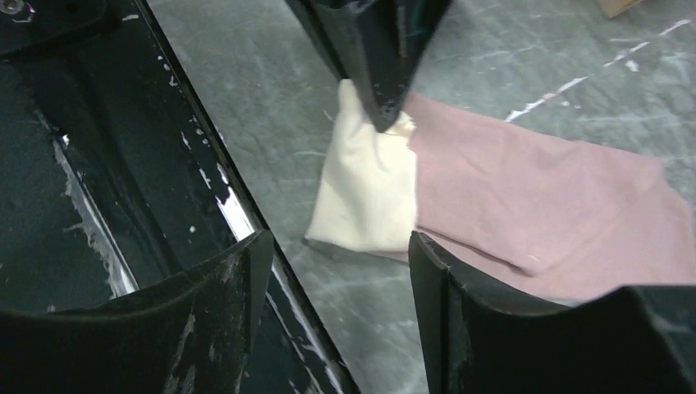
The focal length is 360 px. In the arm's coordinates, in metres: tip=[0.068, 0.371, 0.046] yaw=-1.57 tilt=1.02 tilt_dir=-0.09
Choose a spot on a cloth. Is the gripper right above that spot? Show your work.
Cloth: at (559, 213)
Where the gripper would land: (334, 241)
Offset right in the image ≈ 0.134 m
Offset up in the image ≈ 0.017 m
Image right, in the arm's axes = (cos(yaw), sin(yaw)) = (cos(-1.57), sin(-1.57)) = (0.001, -1.000)
Image up, in the arm's axes = (-sin(yaw), cos(yaw)) = (1.000, 0.001)
Move = offset right · image right + offset up · image up = 0.134 · (0.001, -1.000) + 0.017 · (1.000, 0.001) = (0.017, -0.134) m
Goal = tip + move = (0.068, 0.371) + (0.017, -0.134) = (0.085, 0.237) m
Length of the move = √(0.017² + (-0.134)²) = 0.135 m
Lined up (within 0.02 m)? 0.135 ≥ 0.02, so no
